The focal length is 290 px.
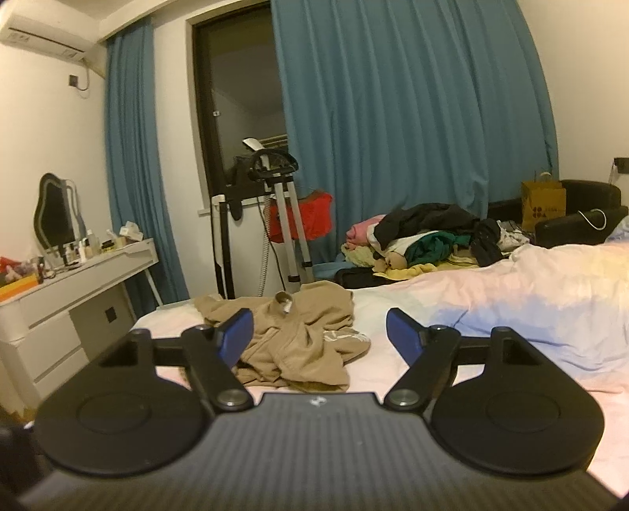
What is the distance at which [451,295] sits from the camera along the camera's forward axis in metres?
0.56

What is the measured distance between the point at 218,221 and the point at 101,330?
1222mm

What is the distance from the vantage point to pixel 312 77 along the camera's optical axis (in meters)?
1.37

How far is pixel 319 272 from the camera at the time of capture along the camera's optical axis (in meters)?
1.39

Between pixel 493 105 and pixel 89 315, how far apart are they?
262.9cm

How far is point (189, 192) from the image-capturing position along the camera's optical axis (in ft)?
5.74

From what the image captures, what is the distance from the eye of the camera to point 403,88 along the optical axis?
1270 mm

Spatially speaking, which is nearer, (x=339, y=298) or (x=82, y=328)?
(x=339, y=298)

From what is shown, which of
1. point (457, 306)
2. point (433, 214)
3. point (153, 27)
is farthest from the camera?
point (153, 27)

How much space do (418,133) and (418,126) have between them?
36 millimetres

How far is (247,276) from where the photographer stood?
178.8 cm

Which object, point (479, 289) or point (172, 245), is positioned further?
point (172, 245)

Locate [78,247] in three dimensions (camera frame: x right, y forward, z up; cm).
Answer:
(-146.7, 132.6, -1.5)

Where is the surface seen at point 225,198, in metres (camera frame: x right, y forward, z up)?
(-0.426, 1.256, 0.212)

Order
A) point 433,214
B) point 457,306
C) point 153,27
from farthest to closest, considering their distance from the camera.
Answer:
1. point 153,27
2. point 433,214
3. point 457,306

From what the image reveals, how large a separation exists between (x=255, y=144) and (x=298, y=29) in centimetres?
79.8

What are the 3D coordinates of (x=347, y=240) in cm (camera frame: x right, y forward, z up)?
(13.6, 145.8, 2.6)

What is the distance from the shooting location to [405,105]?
1.30 meters

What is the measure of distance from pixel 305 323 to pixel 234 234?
4.358 ft

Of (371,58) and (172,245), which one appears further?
(172,245)

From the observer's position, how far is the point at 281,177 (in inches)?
45.29

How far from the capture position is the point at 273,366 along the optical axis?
38.8 centimetres

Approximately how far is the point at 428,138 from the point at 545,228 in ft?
2.36
